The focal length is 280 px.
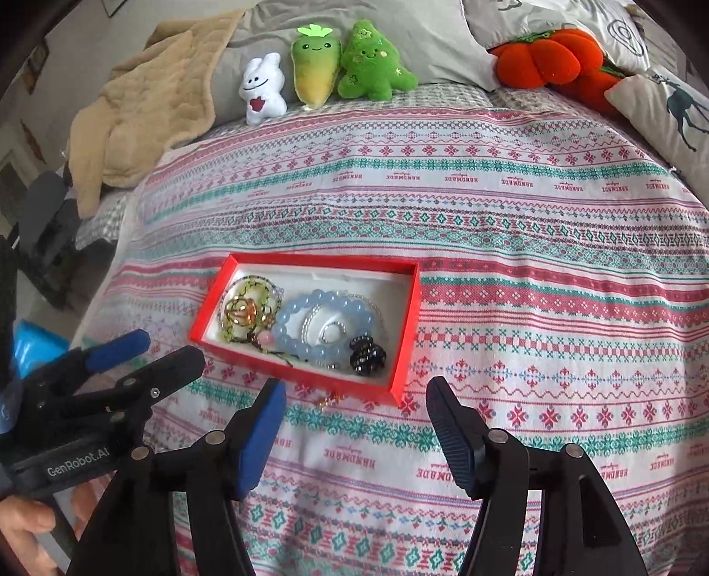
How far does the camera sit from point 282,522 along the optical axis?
0.152m

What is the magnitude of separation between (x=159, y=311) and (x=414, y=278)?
30.7cm

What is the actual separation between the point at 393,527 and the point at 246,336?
0.613 ft

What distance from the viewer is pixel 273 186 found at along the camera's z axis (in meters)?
0.380

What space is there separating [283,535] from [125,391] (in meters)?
0.166

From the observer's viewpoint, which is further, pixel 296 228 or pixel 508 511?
pixel 296 228

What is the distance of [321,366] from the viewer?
18.2 cm

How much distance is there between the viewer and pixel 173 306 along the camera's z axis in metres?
0.287

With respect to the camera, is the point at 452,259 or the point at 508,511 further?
the point at 452,259

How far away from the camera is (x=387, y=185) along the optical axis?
31.9 cm

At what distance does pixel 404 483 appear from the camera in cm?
15.5

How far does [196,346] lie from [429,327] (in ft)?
0.761

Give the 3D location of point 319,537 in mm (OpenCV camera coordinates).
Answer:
(-26, 177, 138)

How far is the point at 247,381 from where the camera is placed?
22.8cm

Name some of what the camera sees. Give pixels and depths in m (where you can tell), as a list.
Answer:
- black hair clip (366,352): 0.171 m
- green bead bracelet (247,287)
- pale blue bead bracelet (310,323)
- floor (30,305)
- red jewelry box (402,354): 0.165 m
- orange pumpkin cushion (548,57)

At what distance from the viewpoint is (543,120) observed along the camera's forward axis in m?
0.270

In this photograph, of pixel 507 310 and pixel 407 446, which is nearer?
pixel 407 446

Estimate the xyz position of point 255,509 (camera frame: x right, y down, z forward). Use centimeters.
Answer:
(-7.9, 17.2, 15.7)
